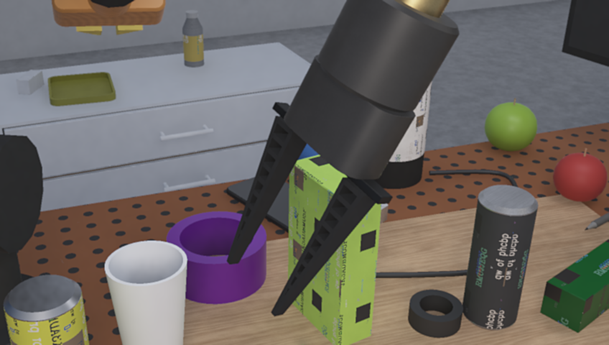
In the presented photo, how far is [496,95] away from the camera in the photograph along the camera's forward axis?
3.560 metres

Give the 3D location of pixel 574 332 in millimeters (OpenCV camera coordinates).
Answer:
(260, 153, 704)

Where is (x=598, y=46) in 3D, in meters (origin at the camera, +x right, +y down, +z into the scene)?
(0.399, -0.171, 0.995)

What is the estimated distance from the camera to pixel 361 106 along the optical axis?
17.49 inches

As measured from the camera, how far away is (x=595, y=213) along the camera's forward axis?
911mm

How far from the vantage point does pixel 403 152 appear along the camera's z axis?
93.8cm

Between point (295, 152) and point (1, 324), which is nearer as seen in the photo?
point (295, 152)

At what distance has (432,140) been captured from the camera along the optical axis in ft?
10.046

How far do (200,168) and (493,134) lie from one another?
0.848 metres

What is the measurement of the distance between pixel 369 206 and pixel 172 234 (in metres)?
0.334

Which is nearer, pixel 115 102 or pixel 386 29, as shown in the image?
pixel 386 29

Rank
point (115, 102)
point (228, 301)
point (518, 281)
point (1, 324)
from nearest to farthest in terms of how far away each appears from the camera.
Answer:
point (1, 324) < point (518, 281) < point (228, 301) < point (115, 102)

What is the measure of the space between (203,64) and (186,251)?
1.192 metres

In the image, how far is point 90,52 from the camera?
4024mm

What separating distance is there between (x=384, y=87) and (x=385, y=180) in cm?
52.8

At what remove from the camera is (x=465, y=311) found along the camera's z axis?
71.4 cm

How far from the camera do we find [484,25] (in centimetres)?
469.1
